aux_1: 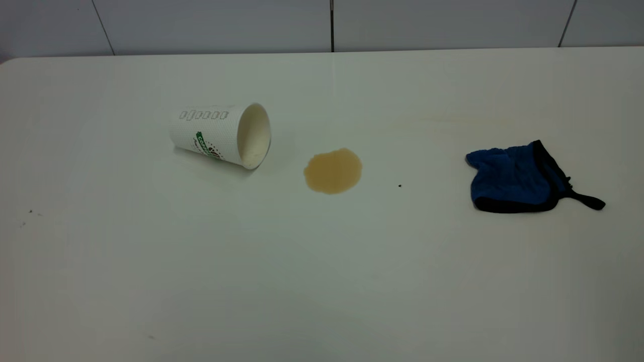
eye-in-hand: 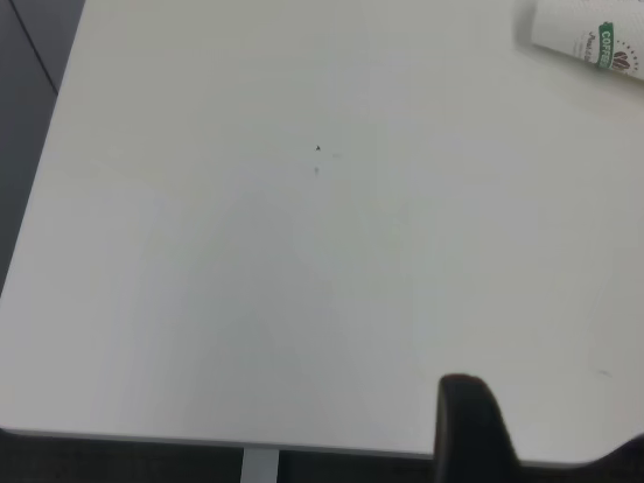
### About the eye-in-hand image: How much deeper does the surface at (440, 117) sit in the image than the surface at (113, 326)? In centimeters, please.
8.0 cm

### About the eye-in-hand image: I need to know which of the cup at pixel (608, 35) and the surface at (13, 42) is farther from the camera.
The surface at (13, 42)

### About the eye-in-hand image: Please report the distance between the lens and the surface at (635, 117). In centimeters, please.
57.5 cm

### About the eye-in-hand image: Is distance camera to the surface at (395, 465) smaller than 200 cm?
Yes

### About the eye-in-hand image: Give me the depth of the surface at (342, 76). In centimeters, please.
60.0 cm

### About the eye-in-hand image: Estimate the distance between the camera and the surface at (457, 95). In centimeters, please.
58.8 cm

